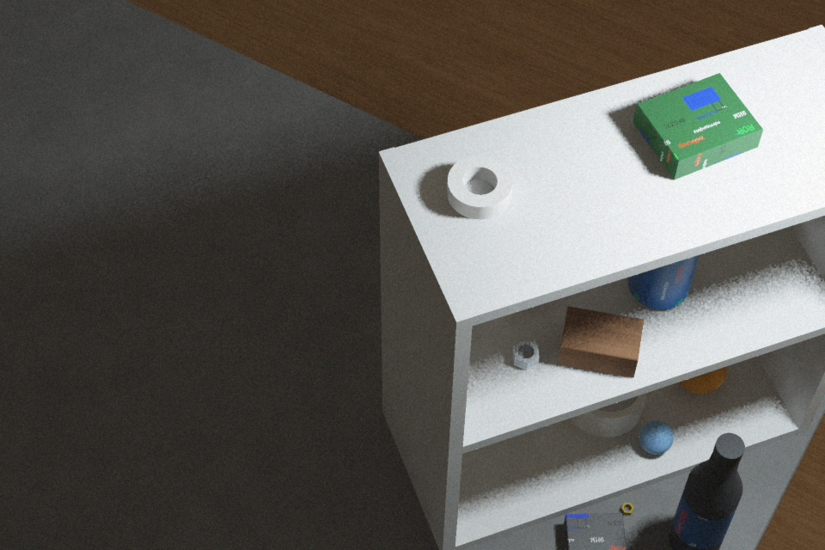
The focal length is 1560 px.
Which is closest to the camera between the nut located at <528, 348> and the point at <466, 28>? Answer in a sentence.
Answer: Between the nut located at <528, 348> and the point at <466, 28>, the one that comes first in depth is the nut located at <528, 348>.
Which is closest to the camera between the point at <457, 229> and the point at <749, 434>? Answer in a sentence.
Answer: Between the point at <457, 229> and the point at <749, 434>, the one that comes first in depth is the point at <457, 229>.
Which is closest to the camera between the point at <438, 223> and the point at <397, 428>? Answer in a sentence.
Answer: Between the point at <438, 223> and the point at <397, 428>, the one that comes first in depth is the point at <438, 223>.
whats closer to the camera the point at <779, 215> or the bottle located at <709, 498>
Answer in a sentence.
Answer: For the point at <779, 215> versus the bottle located at <709, 498>, closer to the camera is the point at <779, 215>.
